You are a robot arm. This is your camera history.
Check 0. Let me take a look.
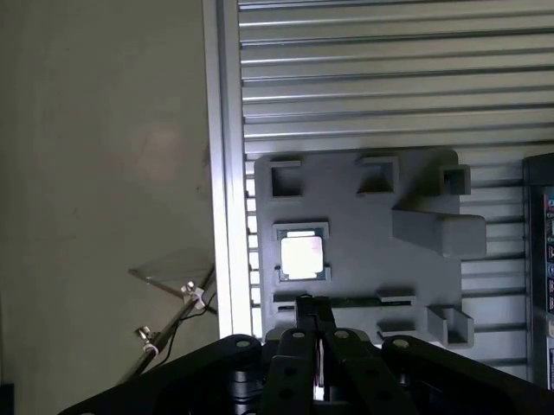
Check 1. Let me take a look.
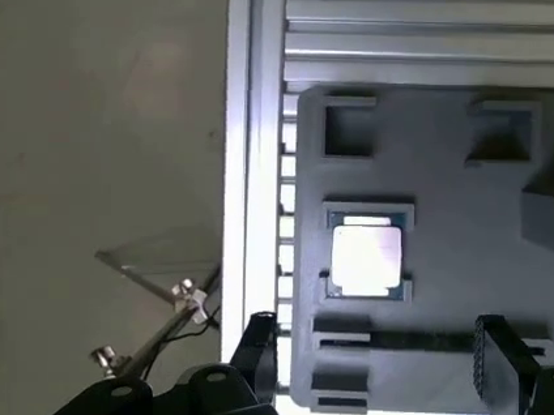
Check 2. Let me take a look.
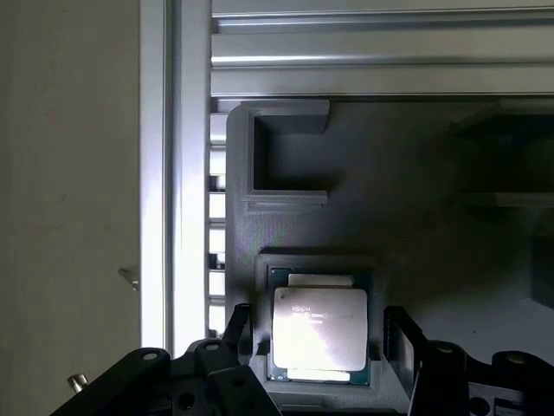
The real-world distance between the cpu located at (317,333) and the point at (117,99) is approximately 111 cm.
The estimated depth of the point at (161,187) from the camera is 17 cm.
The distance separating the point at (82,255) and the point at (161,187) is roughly 106 cm.
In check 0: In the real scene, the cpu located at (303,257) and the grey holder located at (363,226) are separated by 7 cm, point to point.
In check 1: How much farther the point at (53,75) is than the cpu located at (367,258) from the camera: 92 cm.
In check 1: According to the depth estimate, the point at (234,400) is 10 cm from the camera.
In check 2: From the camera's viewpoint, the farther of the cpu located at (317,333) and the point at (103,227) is the point at (103,227).
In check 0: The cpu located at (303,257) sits 34 cm from the camera.
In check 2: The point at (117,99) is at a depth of 105 cm.
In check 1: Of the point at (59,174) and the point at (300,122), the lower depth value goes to the point at (300,122).
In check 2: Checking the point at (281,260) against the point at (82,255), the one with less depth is the point at (281,260).
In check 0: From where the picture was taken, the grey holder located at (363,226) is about 36 cm away.
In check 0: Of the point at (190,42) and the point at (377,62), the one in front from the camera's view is the point at (377,62).
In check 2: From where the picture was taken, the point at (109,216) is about 105 cm away.
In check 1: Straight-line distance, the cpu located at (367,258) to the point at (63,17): 117 cm.
